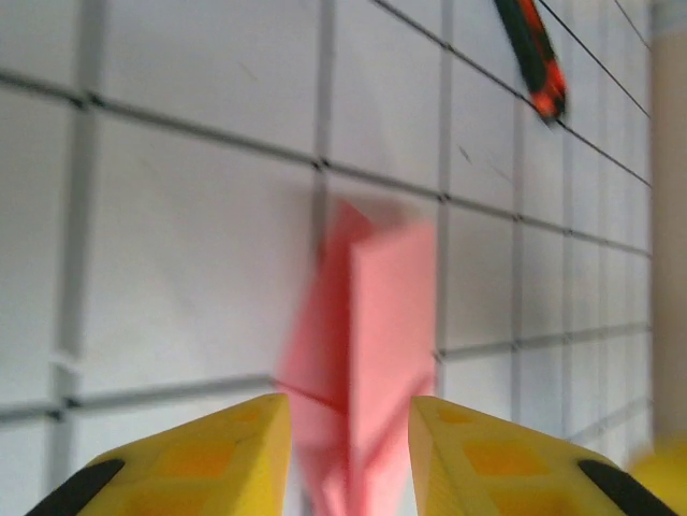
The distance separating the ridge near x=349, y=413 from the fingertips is 12.5 cm.
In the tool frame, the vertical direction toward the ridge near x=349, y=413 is down.
